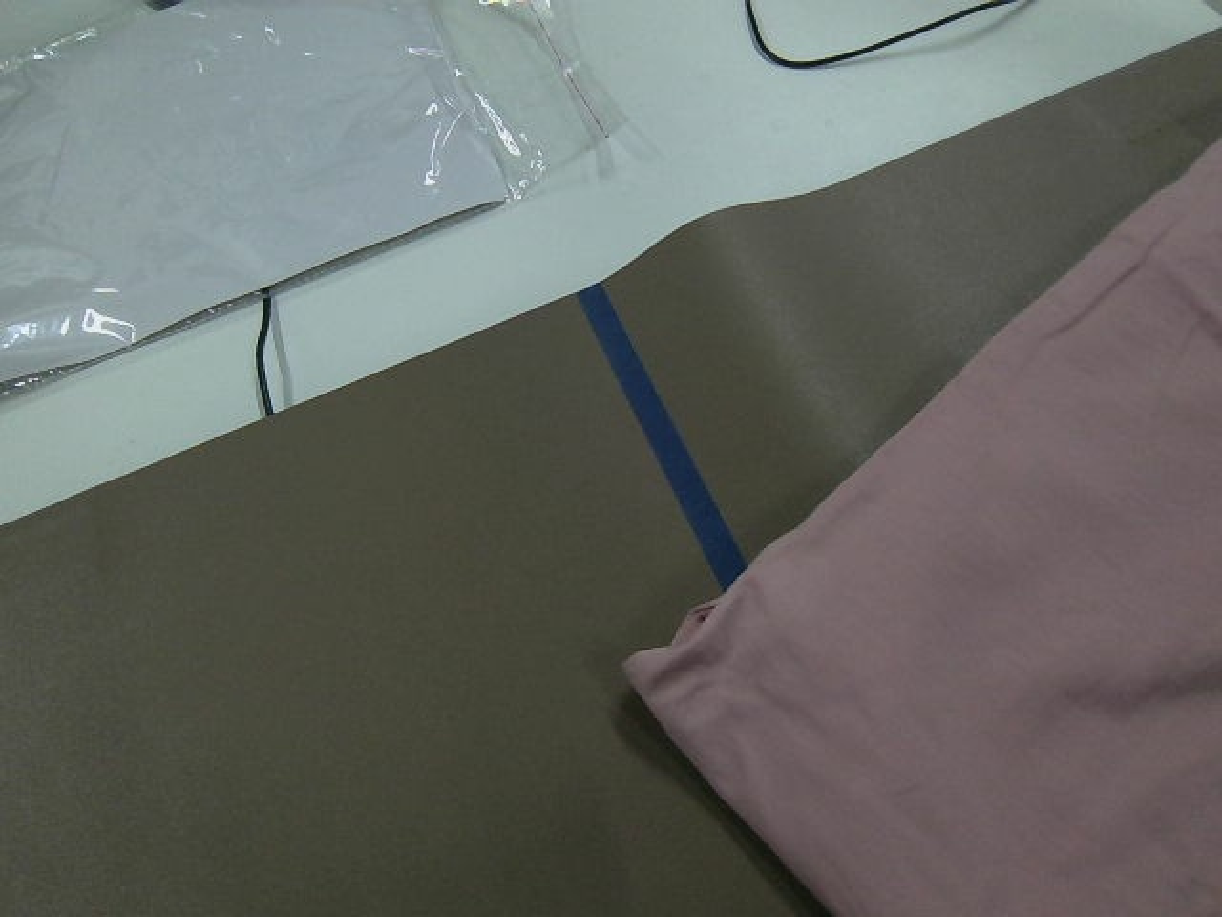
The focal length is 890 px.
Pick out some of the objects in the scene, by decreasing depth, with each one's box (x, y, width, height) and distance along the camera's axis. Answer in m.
clear plastic bag: [0, 0, 619, 394], 0.547 m
blue tape strip: [579, 285, 166, 303], 0.272 m
pink cloth: [626, 145, 596, 772], 0.244 m

